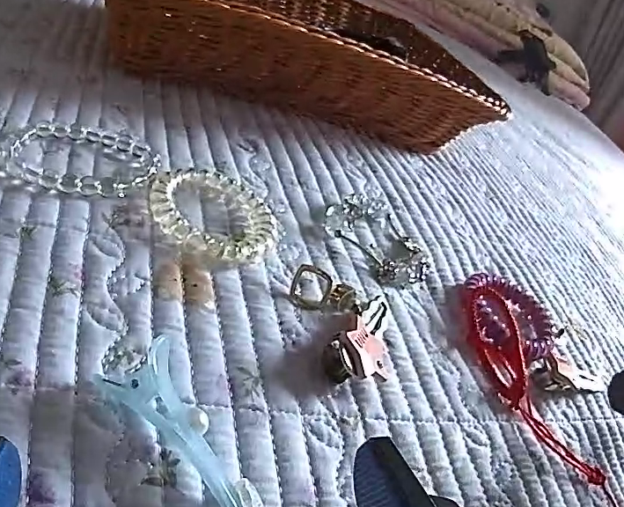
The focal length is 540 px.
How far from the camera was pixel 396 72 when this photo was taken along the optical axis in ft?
1.00

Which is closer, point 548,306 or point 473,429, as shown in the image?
point 473,429

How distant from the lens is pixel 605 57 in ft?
6.75

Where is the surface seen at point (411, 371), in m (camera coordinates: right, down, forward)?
(0.038, 0.043, 0.199)

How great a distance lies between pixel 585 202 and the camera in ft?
1.83

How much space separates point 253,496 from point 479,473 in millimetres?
88

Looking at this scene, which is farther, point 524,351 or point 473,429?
point 524,351

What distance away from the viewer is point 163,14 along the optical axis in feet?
0.82

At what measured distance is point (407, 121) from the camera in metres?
0.36

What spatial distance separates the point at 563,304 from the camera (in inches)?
12.32

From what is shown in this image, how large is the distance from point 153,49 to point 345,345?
20.0 centimetres

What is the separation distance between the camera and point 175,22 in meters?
0.26

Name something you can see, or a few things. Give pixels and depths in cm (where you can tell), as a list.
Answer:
- clear coil hair tie (212,216)
- clear bead bracelet (72,161)
- basket (275,47): 28.2 cm
- pale blue hair clip (199,455): 13.2 cm
- pink star key (348,342): 17.1 cm

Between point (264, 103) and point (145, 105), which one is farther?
point (264, 103)

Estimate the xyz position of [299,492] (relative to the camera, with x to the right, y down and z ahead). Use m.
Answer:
(-0.001, 0.065, 0.139)

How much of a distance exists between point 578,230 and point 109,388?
44.2 centimetres

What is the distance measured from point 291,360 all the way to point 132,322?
2.07 inches

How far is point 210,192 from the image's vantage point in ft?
0.74
